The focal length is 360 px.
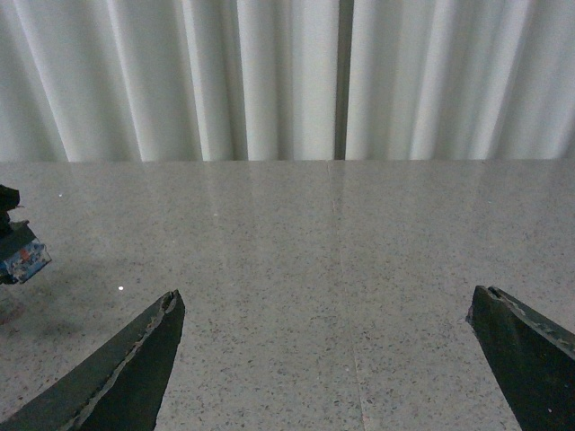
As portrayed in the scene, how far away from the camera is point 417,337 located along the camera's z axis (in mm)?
299

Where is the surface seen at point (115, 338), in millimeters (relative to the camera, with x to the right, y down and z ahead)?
(-37, 26, 77)

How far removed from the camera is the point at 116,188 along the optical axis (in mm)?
561

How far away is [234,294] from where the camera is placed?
0.35 metres

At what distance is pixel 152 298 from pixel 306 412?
18.3 cm

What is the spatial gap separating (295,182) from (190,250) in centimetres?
22.5

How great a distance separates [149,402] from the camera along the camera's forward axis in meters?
0.08

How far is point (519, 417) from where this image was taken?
0.08m

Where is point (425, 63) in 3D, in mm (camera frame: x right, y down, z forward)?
(224, -255, 578)

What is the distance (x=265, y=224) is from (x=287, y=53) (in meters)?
0.32

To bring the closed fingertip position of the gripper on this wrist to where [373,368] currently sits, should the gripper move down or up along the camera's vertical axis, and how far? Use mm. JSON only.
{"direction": "down", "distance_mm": 92}

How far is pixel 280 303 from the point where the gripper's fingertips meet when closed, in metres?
0.24

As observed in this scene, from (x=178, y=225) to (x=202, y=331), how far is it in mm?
190

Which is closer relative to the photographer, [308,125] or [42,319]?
[42,319]

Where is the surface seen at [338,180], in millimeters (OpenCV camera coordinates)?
(81, -63, 578)

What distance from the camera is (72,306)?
1.096ft

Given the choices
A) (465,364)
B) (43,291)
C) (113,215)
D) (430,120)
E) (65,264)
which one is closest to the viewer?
(465,364)

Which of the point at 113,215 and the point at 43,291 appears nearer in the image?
the point at 43,291

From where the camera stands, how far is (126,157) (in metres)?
0.71

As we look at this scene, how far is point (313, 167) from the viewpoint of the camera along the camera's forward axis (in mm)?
628

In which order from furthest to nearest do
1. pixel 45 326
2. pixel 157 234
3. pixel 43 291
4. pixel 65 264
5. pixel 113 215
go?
pixel 113 215 → pixel 157 234 → pixel 65 264 → pixel 43 291 → pixel 45 326

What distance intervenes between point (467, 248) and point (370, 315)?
16.9 centimetres

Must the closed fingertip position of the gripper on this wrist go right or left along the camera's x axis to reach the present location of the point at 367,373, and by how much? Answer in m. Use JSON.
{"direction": "right", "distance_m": 0.053}

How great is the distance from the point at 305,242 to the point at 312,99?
30.2 cm

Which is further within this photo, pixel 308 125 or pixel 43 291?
pixel 308 125

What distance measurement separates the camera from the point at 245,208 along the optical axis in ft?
1.63

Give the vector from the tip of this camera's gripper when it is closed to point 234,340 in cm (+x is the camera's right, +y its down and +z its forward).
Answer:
(-5.3, 7.8, 19.7)
